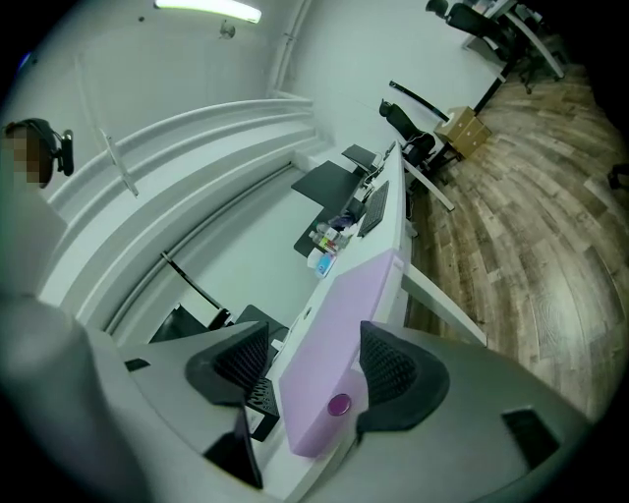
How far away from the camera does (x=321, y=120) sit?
2.036 metres

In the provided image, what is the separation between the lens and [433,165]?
1586 millimetres

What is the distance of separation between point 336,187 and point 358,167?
4.221 ft

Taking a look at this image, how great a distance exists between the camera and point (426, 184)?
3.563 feet

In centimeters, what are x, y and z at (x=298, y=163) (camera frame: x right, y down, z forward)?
(-19.0, -113.5, 180.5)

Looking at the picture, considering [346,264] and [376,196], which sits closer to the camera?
[346,264]

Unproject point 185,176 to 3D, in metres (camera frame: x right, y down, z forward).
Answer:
(-0.982, -0.562, 0.867)

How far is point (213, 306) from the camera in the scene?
83.1 centimetres

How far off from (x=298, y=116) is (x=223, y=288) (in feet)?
7.198

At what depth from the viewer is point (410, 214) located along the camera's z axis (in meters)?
1.765

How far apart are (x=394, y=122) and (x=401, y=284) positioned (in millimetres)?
2262

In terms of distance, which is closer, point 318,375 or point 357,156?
point 318,375

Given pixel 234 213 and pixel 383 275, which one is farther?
pixel 234 213

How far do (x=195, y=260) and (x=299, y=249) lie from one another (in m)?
0.776

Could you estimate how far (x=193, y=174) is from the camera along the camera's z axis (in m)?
0.918

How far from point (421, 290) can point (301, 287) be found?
84.1 cm

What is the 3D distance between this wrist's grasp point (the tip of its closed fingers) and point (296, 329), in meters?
0.622

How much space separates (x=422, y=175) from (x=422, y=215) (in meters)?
0.645

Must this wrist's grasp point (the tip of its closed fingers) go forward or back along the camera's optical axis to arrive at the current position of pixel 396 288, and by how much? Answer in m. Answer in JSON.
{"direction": "forward", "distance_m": 0.096}

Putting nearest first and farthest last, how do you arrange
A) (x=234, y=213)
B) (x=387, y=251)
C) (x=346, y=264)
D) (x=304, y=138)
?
(x=387, y=251), (x=346, y=264), (x=234, y=213), (x=304, y=138)

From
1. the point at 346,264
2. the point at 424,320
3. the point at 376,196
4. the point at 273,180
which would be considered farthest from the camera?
the point at 273,180

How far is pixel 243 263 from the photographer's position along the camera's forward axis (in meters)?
1.025

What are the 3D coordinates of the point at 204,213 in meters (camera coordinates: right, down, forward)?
(-0.878, -0.289, 1.041)

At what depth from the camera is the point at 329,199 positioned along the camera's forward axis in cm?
79.2

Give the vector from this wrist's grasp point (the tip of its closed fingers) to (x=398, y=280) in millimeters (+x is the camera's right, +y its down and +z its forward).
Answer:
(140, -4, 103)

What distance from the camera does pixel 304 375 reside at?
0.697 feet

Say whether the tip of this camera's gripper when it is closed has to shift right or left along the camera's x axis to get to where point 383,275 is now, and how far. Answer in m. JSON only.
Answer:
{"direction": "right", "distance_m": 0.115}
